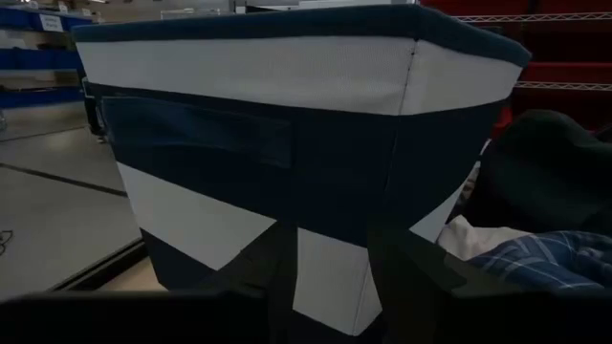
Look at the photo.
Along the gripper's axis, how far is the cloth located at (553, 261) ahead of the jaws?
About 5.7 centimetres, forward only.

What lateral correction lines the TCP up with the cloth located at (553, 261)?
About 13.4 centimetres right, I think.

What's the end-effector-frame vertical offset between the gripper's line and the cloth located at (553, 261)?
I'd say 5.4 centimetres down.

